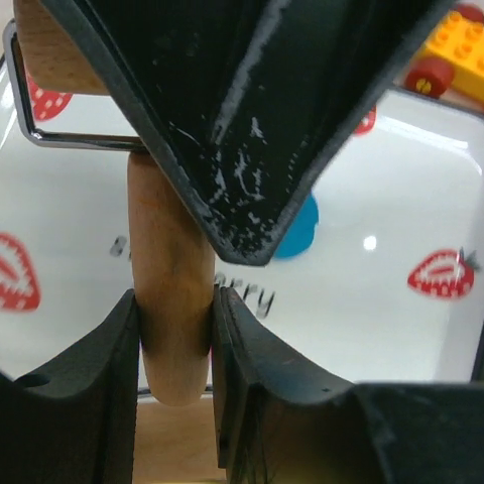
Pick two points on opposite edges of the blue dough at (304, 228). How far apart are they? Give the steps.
Actual size ≈ 3.9 cm
Edges: (287, 259), (317, 207)
Size in pixels = √((317 − 287)² + (259 − 207)²) = 60 px
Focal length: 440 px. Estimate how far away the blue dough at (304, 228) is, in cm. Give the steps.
Depth = focal length × actual size ÷ size in pixels = 440 × 3.9 ÷ 60 = 28.6 cm
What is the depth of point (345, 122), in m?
0.08
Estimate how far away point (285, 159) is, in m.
0.09
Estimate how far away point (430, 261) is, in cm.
27.2
